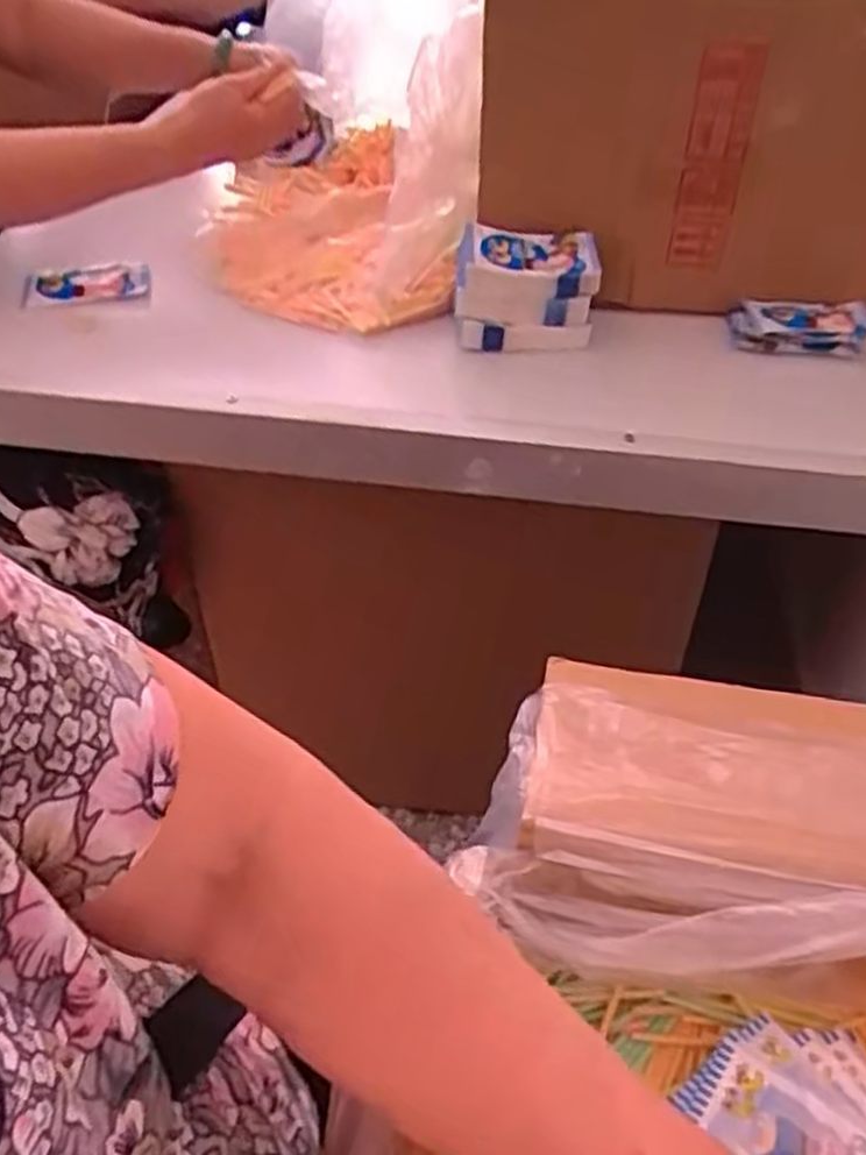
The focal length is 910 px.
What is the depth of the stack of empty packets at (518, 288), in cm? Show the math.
Edge pixels: (455, 288), (598, 288)
Actual size ≈ 11.1 cm
Apparent size = 598 − 455 = 143 px
Distance from the camera = focal length × actual size ÷ apparent size = 910 × 11.1 ÷ 143 = 70.6 cm
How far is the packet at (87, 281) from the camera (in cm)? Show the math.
Edge pixels: (25, 289), (151, 281)
Actual size ≈ 10.6 cm
Apparent size = √((151 − 25)² + (289 − 281)²) = 126 px
Distance from the camera = focal length × actual size ÷ apparent size = 910 × 10.6 ÷ 126 = 76.6 cm
